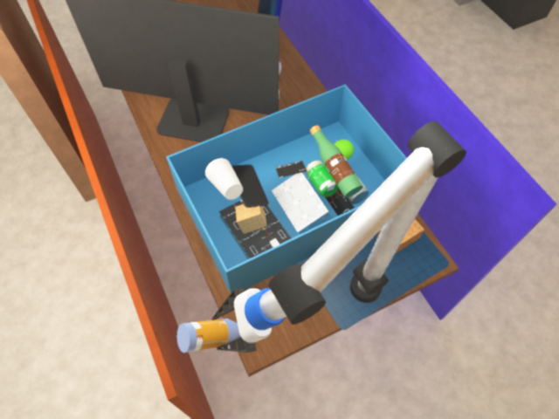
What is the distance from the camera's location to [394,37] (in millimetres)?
1546

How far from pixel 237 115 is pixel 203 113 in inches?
4.62

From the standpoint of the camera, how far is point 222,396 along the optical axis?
188.0 centimetres

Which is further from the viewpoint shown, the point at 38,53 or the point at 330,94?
the point at 38,53

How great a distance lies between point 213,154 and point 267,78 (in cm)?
27.9

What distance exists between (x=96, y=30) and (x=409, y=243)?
109.3 cm

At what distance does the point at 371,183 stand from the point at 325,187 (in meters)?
0.210

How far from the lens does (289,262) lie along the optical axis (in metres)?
1.323

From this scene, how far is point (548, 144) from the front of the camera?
253.0cm

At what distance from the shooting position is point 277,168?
142.7cm

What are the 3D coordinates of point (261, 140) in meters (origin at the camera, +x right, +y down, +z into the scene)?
(-0.057, -0.219, 1.493)

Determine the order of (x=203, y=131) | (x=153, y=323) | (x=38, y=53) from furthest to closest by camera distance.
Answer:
(x=38, y=53) > (x=203, y=131) > (x=153, y=323)

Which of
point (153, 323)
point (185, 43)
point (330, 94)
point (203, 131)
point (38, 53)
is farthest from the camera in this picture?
point (38, 53)

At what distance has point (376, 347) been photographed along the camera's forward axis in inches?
77.95

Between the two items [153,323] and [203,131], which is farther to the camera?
[203,131]

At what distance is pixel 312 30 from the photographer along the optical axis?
6.813 ft

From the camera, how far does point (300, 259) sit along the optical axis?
1.350 metres

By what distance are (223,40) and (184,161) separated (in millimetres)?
359

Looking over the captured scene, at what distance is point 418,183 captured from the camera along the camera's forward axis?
76.7 centimetres

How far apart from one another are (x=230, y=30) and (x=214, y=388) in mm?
1358

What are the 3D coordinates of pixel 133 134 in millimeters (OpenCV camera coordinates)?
(-789, -403, 2549)

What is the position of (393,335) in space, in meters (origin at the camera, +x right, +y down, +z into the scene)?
(0.484, 0.536, 2.006)

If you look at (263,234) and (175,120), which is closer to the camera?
(263,234)
